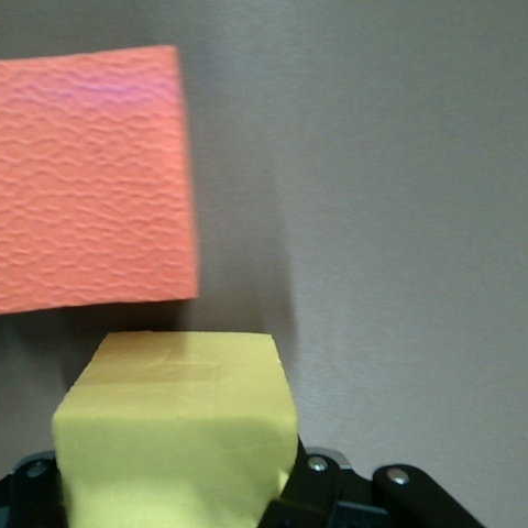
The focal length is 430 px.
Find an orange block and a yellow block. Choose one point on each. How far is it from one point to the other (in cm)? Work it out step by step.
Orange block: at (62, 151), depth: about 9.9 cm
Yellow block: at (176, 426), depth: about 10.7 cm
Gap in the image plane: about 7.2 cm
Depth gap = 10.7 - 9.9 = 0.8 cm
Distance = sqrt(gap in the image plane^2 + depth gap^2) = sqrt(7.2^2 + 0.8^2) = 7.2 cm
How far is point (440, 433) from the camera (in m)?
0.179
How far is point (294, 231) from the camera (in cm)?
16.7
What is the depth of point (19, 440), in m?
0.173
